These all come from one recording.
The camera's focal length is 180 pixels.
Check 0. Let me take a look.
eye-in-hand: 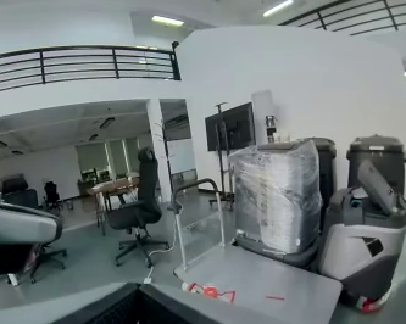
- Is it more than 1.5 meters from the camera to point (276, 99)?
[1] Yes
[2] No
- 1
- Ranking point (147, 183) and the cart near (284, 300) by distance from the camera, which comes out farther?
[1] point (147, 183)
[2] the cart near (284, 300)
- 1
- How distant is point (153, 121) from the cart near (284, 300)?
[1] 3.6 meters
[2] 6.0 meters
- 1
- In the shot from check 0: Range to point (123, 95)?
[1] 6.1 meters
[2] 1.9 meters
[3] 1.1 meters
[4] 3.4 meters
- 4
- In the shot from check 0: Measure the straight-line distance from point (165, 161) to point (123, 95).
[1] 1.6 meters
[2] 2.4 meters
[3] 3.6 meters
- 1
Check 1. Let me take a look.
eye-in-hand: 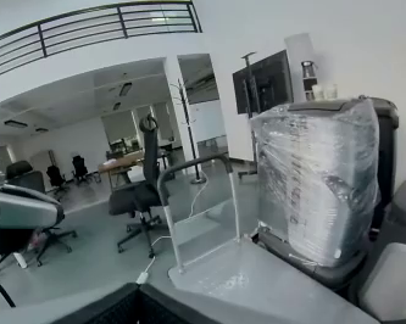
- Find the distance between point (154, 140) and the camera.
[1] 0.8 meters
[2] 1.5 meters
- 2
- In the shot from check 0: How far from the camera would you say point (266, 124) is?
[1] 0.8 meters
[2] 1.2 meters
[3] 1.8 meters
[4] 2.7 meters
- 3
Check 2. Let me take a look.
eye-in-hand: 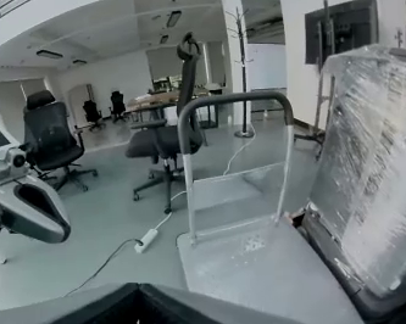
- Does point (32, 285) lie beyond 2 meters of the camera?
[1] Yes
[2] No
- 2
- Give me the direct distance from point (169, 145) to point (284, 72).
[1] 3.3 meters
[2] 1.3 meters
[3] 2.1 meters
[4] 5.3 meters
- 1
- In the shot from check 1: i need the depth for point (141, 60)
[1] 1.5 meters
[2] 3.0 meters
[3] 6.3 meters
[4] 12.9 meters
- 2
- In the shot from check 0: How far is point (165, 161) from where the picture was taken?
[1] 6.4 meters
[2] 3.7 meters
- 2
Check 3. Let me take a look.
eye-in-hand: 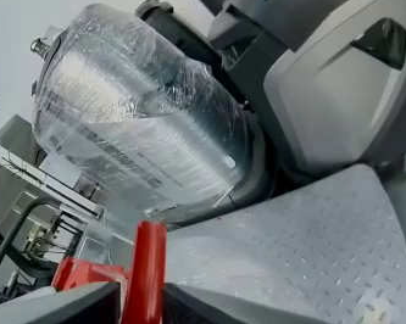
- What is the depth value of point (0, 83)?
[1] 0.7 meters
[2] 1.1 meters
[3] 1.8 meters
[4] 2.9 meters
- 3
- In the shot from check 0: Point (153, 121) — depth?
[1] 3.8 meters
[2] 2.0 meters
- 1
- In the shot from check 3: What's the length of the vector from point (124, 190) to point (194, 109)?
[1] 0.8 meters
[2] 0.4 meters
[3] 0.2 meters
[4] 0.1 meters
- 2
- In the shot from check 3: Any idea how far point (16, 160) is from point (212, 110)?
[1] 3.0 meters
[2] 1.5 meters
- 1
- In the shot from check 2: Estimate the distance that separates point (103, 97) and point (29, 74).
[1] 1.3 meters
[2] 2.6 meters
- 2
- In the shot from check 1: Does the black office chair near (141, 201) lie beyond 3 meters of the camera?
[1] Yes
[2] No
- 2
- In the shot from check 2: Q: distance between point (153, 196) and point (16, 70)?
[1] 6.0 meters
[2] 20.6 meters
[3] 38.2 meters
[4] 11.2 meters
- 1
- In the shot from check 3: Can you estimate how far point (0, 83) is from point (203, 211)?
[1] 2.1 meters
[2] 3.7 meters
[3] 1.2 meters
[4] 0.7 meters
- 2
